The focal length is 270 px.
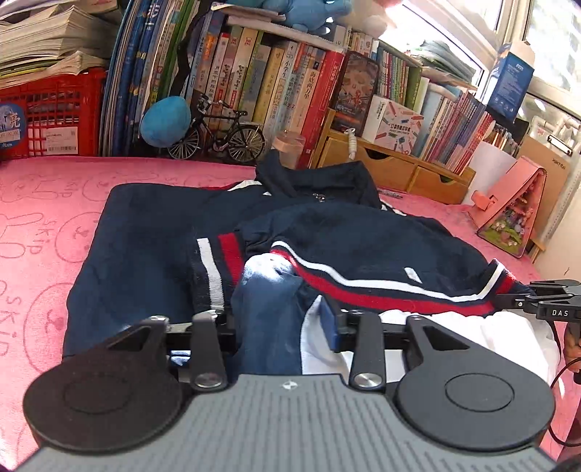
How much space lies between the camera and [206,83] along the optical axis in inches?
14.37

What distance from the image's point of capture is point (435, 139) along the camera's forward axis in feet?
1.83

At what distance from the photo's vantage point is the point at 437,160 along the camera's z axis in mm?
623

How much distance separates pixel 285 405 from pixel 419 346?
45mm

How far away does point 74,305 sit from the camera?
11.9cm

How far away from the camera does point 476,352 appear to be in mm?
63

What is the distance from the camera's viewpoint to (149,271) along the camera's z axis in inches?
6.72

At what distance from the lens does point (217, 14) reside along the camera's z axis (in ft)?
0.98

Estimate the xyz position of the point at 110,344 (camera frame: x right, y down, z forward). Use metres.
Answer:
(-0.057, 0.035, 0.068)

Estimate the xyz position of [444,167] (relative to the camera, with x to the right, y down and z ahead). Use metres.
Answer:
(0.426, -0.187, 0.647)

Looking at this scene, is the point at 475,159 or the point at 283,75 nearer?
the point at 283,75

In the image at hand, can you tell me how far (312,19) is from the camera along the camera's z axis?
353mm

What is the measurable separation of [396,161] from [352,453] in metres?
0.58

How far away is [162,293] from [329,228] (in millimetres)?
175

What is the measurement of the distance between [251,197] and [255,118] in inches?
8.35

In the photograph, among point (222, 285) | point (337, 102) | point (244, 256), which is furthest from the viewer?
point (337, 102)

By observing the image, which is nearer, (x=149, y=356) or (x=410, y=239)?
(x=149, y=356)

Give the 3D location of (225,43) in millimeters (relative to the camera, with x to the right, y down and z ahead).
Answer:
(-98, -294, 332)

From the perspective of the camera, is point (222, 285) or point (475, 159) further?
point (475, 159)

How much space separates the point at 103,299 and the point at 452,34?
0.99 meters

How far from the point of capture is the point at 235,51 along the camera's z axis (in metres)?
0.35

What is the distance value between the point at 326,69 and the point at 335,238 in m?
0.31

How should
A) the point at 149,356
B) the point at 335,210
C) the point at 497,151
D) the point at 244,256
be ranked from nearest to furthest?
the point at 149,356
the point at 244,256
the point at 335,210
the point at 497,151
